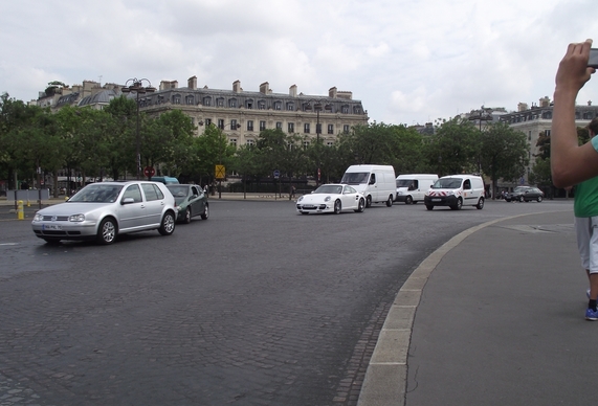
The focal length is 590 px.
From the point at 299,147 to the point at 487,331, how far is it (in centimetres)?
6006

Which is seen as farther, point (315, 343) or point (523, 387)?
point (315, 343)

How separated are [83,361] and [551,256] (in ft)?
29.0

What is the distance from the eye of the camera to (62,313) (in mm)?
6813

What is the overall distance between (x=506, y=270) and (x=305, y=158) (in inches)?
2184

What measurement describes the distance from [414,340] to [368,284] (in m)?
3.56

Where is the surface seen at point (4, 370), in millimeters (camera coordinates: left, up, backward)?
(2361, -1348, -4753)

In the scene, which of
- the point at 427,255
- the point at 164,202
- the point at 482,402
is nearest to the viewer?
the point at 482,402

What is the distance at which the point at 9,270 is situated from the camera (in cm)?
1015

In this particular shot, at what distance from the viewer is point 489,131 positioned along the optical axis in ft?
243

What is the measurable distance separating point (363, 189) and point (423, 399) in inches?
1242

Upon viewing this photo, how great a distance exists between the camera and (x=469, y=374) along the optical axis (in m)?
4.46

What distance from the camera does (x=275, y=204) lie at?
151 feet

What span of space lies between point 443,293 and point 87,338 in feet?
14.0

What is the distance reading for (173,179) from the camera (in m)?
49.7

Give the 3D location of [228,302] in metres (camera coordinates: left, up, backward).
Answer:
(0.88, -1.25, -7.45)

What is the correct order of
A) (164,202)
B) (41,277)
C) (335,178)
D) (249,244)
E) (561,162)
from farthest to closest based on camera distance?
(335,178), (164,202), (249,244), (41,277), (561,162)

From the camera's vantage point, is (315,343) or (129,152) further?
(129,152)

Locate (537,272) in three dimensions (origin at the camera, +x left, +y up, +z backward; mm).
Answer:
(-3682, -1074, -9179)

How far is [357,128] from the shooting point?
65.6m

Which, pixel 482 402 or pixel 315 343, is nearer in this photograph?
pixel 482 402

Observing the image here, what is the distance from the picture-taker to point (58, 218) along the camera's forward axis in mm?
14046

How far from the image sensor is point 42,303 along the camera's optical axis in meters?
7.36
